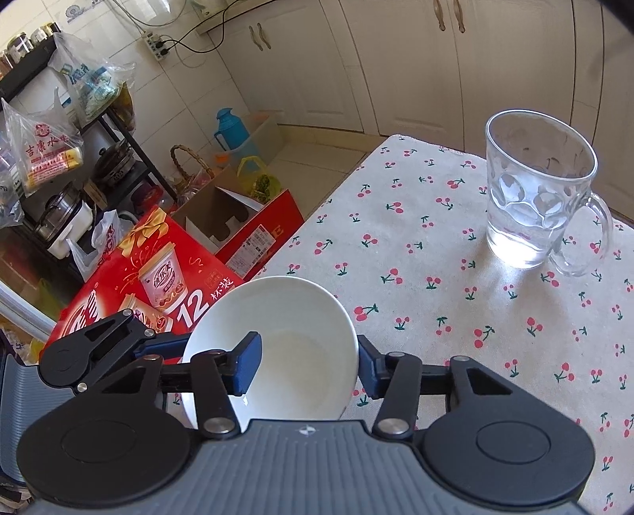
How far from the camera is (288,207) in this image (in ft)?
2.272

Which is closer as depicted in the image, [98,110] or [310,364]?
[310,364]

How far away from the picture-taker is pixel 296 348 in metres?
0.172

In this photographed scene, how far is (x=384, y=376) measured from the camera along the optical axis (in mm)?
96

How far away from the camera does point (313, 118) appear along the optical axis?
1285mm

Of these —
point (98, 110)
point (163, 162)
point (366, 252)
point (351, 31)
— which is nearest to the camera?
point (366, 252)

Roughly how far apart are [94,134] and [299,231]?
53.28 inches

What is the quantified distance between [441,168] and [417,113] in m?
0.829

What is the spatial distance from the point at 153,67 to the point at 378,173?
1.414 m

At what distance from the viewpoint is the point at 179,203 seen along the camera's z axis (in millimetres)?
1072

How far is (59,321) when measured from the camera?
410mm

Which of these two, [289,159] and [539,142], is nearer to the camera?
[539,142]

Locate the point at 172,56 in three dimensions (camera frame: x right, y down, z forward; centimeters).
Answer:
(-66.2, -106.1, 105.4)

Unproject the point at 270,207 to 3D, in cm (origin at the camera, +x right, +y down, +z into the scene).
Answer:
(-8.4, -14.7, 65.7)

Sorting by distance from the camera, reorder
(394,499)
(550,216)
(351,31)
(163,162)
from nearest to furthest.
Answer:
(394,499), (550,216), (351,31), (163,162)

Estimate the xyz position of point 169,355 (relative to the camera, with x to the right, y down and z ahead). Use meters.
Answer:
(-0.092, 0.056, 0.178)

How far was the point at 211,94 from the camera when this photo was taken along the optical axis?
1.318m

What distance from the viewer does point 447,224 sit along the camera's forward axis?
0.745 feet

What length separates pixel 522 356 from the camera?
15.1 centimetres

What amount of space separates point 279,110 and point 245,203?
925 millimetres

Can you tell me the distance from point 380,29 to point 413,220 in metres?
0.876

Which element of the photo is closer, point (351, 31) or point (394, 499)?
point (394, 499)

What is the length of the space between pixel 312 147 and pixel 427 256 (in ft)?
4.422
